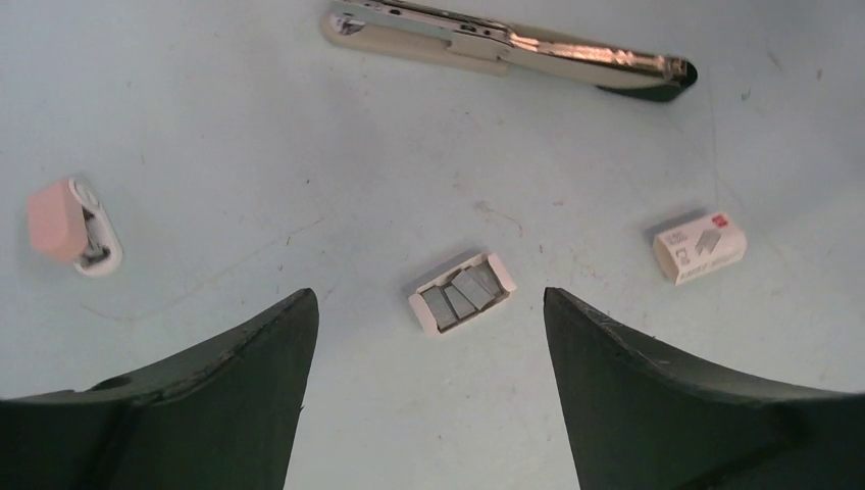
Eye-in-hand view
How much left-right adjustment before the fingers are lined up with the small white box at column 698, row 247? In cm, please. right 17.9 cm
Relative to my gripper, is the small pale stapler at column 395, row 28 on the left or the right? left
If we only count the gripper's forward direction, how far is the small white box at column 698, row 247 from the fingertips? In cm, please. about 10.4 cm
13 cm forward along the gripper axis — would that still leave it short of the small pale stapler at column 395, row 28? yes
